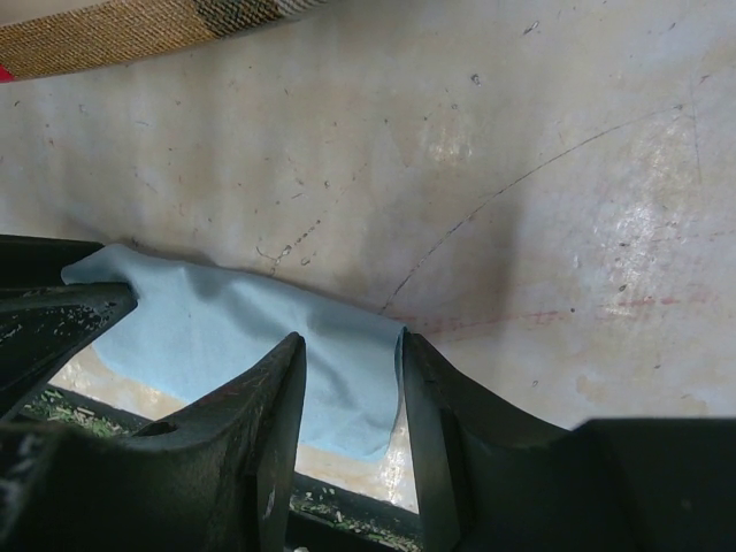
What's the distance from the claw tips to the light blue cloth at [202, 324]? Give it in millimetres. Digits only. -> 63
